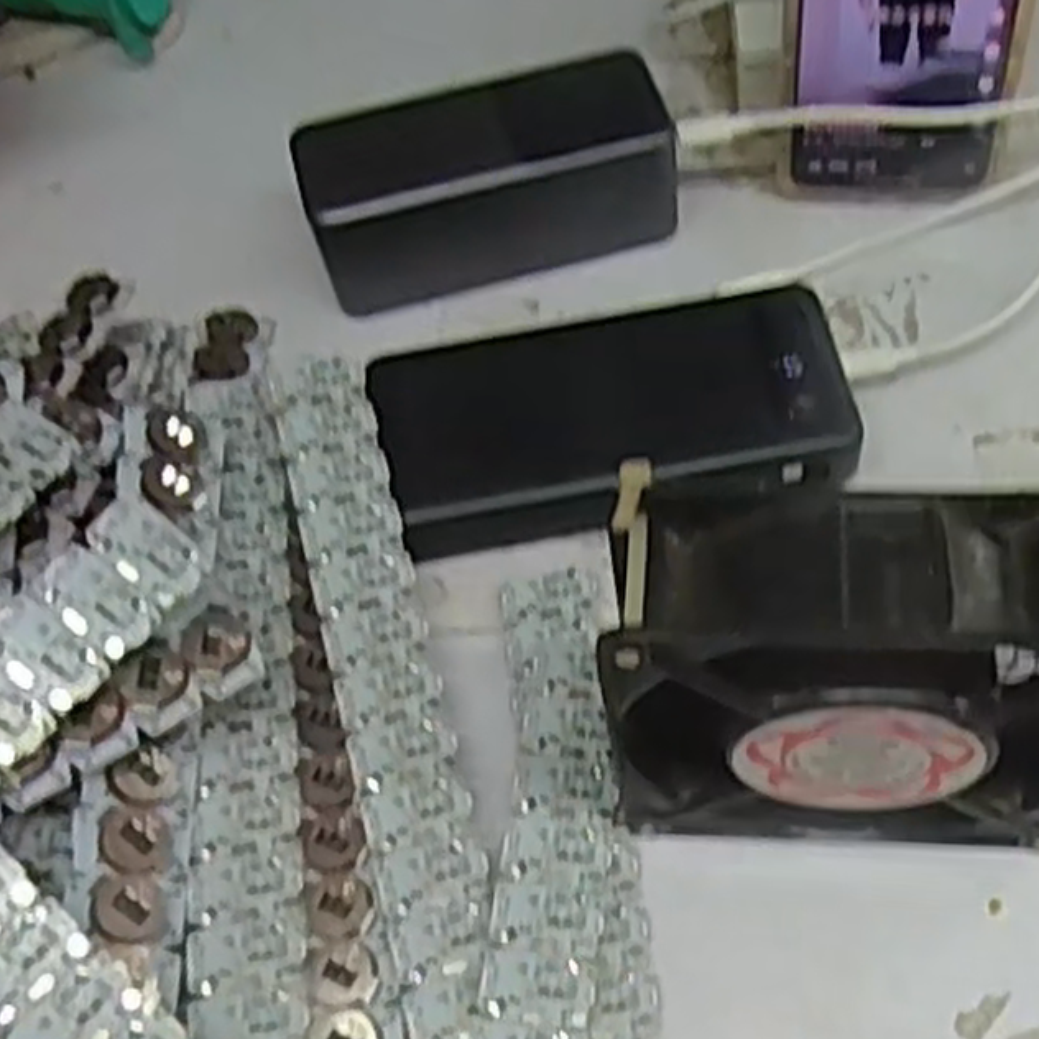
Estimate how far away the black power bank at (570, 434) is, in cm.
40.9
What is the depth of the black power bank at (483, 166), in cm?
45.2
